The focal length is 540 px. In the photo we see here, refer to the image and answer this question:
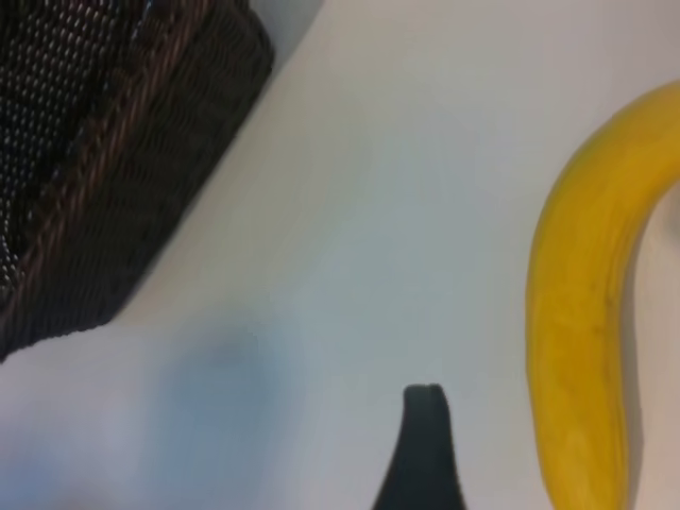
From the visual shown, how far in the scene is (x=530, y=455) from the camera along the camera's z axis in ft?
0.790

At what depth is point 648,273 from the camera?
23.5cm

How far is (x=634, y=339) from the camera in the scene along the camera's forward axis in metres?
0.233

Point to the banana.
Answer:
(579,319)

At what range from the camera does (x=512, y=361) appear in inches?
9.96

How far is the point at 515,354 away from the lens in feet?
0.829
